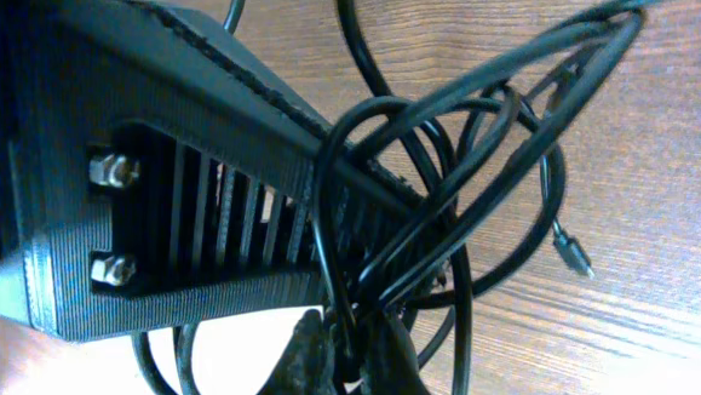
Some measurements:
> between pixel x=266, y=298 and pixel x=403, y=21 which is further from camera
pixel x=403, y=21
> closer one? pixel x=303, y=166 / pixel x=245, y=366
pixel x=303, y=166
> is pixel x=630, y=235 more distant from the lens than pixel x=10, y=278
yes
> Need depth of pixel x=293, y=261 from the camera.
~3.5 inches
> Checking: how far is pixel x=245, y=366 from pixel x=630, y=235?
~14.0 inches
> Measure how far pixel x=403, y=21 and pixel x=266, y=298 are from each other.
~10.3 inches
